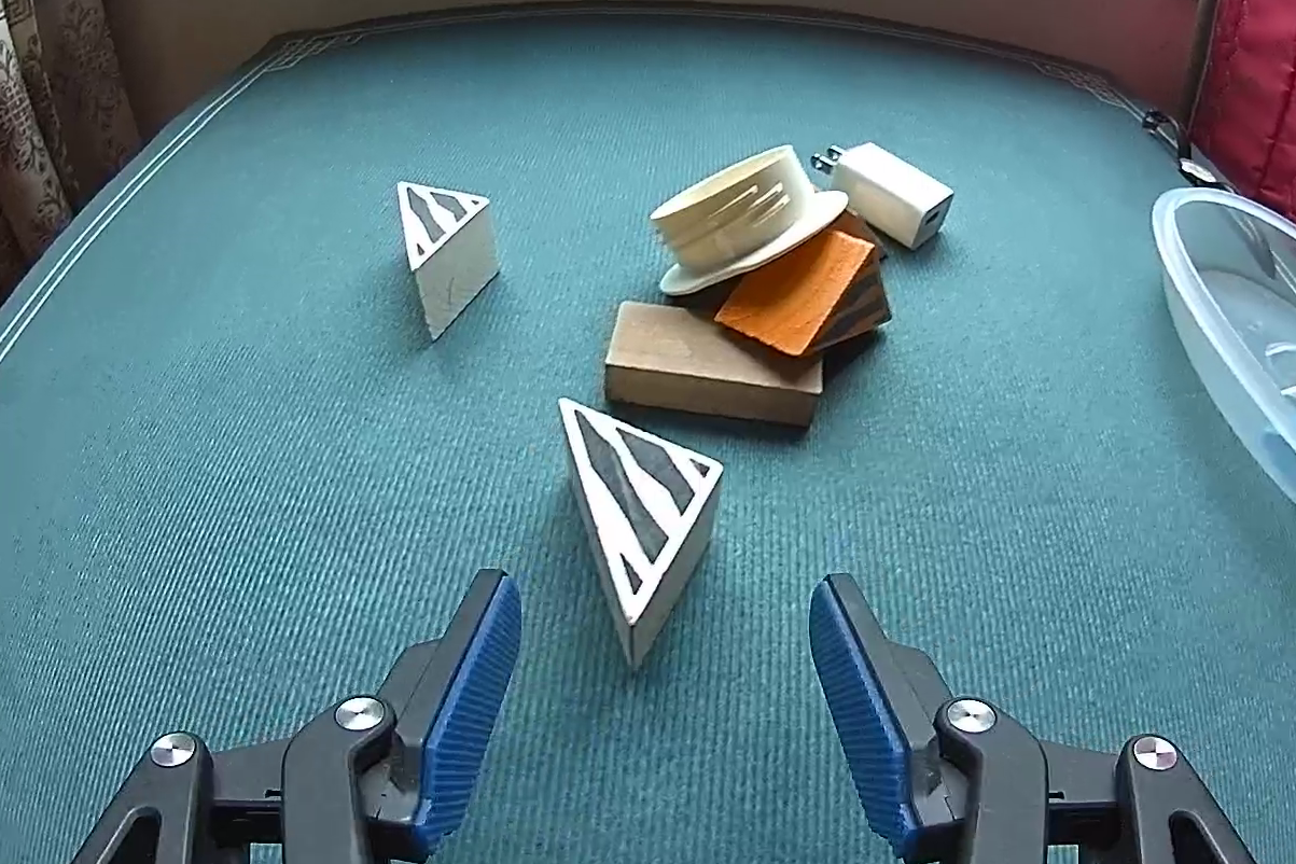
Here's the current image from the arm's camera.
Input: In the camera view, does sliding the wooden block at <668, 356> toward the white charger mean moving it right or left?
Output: right
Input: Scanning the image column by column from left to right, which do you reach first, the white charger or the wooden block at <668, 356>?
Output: the wooden block
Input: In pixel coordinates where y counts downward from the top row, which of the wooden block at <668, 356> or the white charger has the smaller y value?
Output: the white charger
